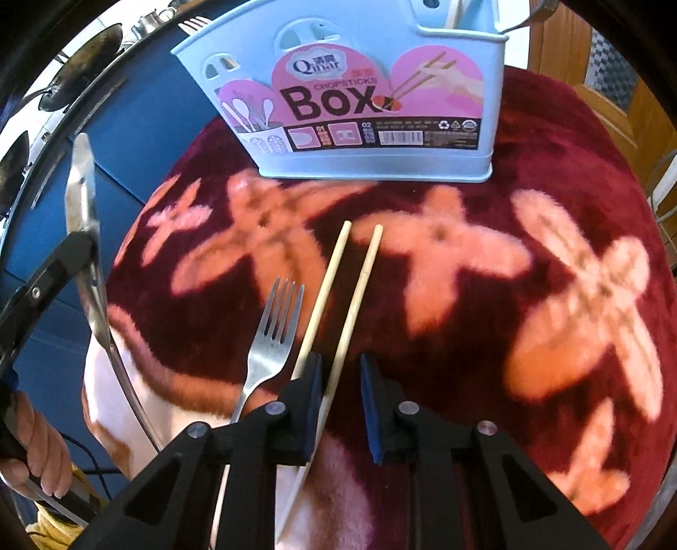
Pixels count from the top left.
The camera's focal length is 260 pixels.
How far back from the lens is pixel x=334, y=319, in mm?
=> 132 millimeters
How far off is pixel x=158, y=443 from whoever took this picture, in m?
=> 0.130 meters
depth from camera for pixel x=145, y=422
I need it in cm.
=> 13.8 centimeters
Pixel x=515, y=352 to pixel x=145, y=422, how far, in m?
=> 0.243 meters
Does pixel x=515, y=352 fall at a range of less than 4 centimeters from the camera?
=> no
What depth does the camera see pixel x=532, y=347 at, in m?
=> 0.098 meters
